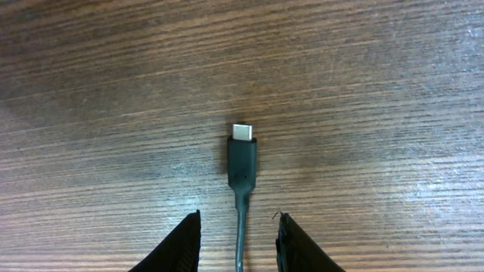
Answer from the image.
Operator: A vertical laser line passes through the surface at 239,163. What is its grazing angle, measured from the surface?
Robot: ~85 degrees
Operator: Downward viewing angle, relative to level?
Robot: ~68 degrees
